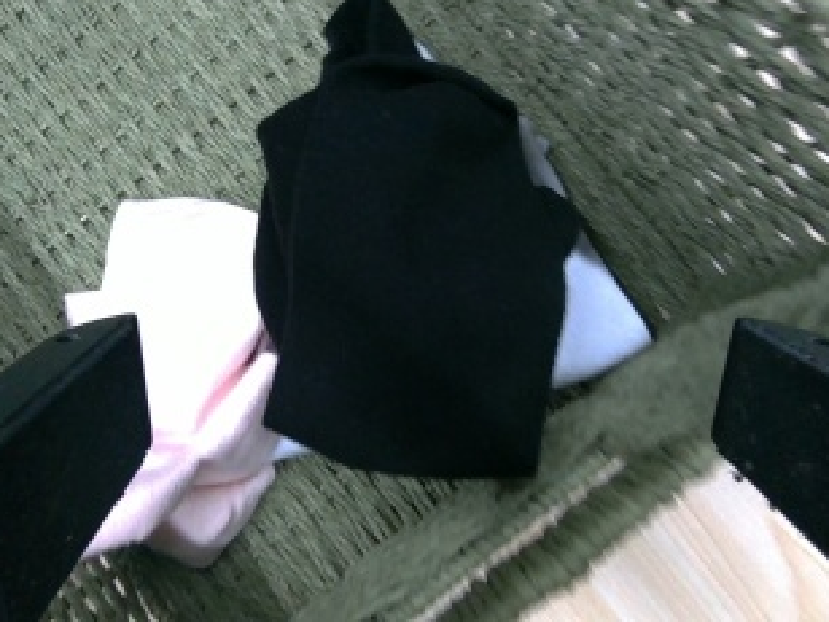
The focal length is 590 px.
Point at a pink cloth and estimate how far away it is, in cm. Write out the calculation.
Position in the image: (178, 251)
Edges: (159, 199), (191, 564)
Apparent size = sqrt((191 - 159)^2 + (564 - 199)^2) = 366 px
Real size ≈ 14.0 cm
Depth = focal length * real size / apparent size = 590 * 14.0 / 366 = 22.6 cm
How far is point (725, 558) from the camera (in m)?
0.22
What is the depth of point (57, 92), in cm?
26.0
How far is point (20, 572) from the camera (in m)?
0.06
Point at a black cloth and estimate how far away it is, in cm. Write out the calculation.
Position in the image: (415, 240)
Edges: (411, 472), (421, 60)
Apparent size = sqrt((421 - 411)^2 + (472 - 60)^2) = 412 px
Real size ≈ 12.5 cm
Depth = focal length * real size / apparent size = 590 * 12.5 / 412 = 17.9 cm
